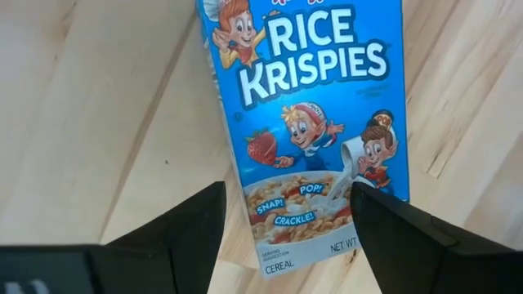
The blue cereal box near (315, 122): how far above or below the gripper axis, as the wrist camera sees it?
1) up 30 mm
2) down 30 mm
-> 1) up 30 mm
